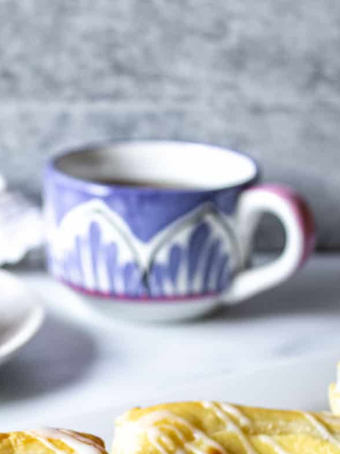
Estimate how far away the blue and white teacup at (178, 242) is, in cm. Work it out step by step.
Edges: (43, 227), (312, 227)
Actual size ≈ 11.0 cm
Size in the image = 312 - 43 = 269 px
Focal length ≈ 2000 px
Depth = focal length × actual size / size in the image = 2000 × 11.0 / 269 = 81.8 cm
